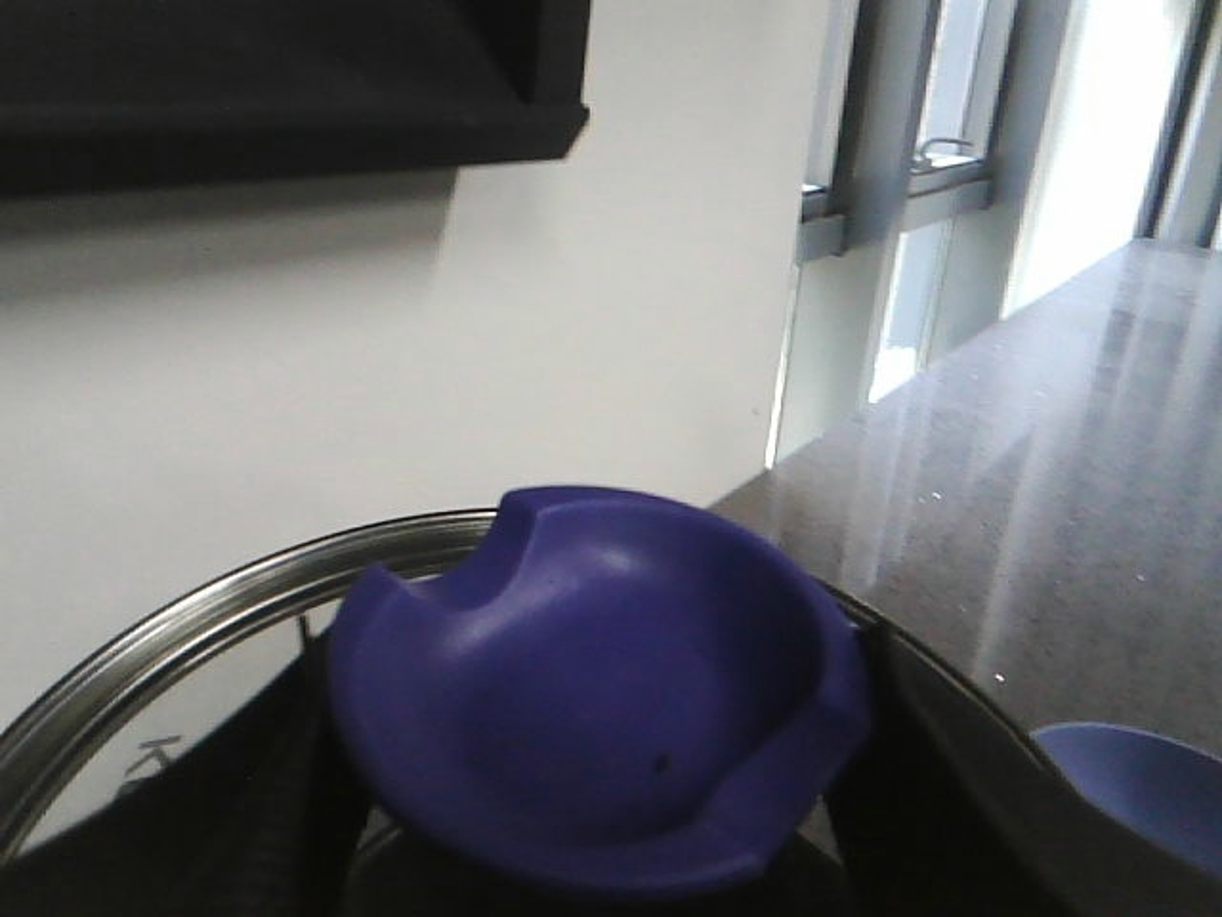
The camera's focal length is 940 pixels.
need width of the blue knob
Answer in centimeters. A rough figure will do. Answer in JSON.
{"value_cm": 6}

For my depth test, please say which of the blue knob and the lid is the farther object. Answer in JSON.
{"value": "lid"}

